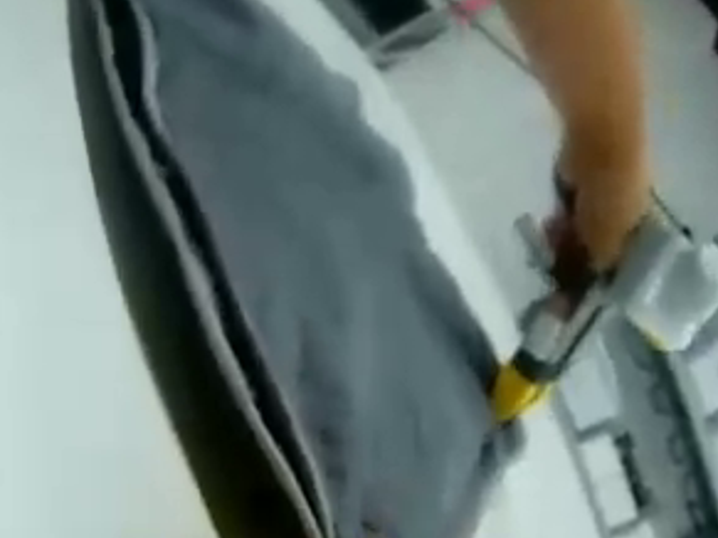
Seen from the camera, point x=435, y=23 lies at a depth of 2.71m.
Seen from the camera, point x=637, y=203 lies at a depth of 0.30m.
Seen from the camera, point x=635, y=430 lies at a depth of 2.41m.
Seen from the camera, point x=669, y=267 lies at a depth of 0.28m.
